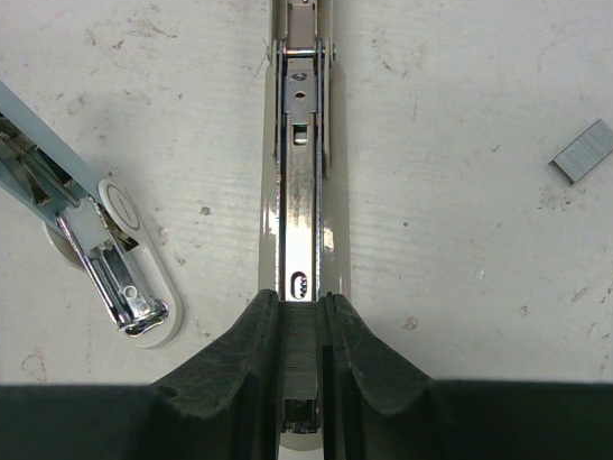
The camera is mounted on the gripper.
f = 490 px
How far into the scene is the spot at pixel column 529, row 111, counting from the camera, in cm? 19.6 cm
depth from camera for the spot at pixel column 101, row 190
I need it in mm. 183 mm
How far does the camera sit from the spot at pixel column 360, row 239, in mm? 195 mm
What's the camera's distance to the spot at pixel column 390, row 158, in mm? 198 mm
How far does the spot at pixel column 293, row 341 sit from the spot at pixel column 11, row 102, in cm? 11.6 cm
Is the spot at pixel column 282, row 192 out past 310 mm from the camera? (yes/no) no
